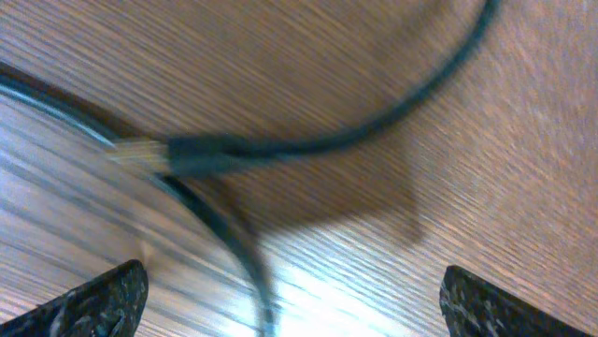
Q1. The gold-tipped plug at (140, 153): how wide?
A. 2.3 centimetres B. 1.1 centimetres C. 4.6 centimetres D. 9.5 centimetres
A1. B

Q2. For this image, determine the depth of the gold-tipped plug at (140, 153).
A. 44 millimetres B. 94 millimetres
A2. B

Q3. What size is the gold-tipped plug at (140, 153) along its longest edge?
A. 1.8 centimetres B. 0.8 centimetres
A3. A

